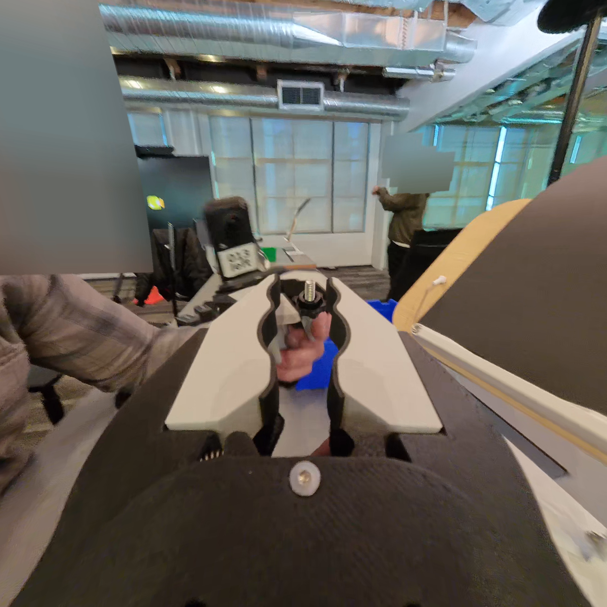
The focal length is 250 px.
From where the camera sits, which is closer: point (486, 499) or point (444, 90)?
point (486, 499)

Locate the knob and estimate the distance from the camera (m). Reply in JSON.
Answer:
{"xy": [309, 297], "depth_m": 0.159}

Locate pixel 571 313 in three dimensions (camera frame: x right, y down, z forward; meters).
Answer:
(0.224, 0.009, 0.212)

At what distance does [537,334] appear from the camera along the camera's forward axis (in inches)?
8.65

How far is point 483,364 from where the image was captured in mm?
218

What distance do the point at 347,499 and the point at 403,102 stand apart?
18.362ft

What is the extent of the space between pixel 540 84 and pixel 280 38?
12.604ft

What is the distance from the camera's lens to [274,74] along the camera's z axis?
4.025 m

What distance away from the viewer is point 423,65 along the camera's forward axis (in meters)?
3.068

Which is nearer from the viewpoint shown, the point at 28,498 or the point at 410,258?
the point at 28,498

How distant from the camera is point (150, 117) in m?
4.207

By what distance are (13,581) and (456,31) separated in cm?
484.9

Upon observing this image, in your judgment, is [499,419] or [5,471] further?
[499,419]

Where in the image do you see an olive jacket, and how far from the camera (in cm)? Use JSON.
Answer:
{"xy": [405, 226], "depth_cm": 226.6}

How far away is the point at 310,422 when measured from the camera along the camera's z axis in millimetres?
398

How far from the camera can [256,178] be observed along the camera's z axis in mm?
4896

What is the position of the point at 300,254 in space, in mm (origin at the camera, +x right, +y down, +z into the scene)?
(-29, -482, 2495)

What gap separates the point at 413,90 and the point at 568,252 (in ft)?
17.528

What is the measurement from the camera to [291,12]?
247.4 centimetres
